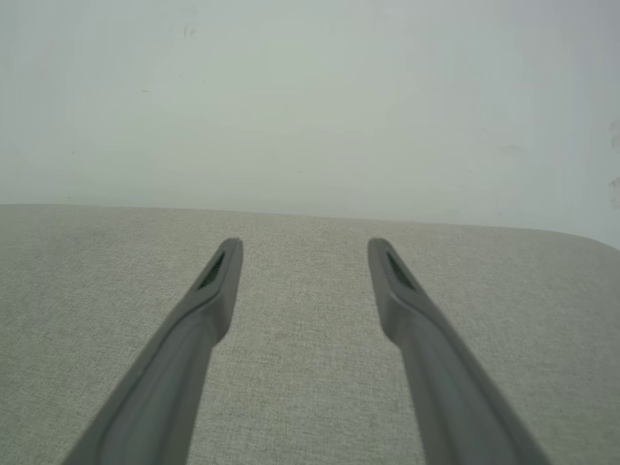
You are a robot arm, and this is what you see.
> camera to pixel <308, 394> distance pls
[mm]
224 mm
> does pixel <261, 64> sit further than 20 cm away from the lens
yes
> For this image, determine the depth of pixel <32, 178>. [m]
0.69 m
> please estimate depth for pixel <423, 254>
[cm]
37 cm
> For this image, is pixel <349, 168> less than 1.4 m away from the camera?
yes
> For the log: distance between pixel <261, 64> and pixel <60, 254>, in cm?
41 cm
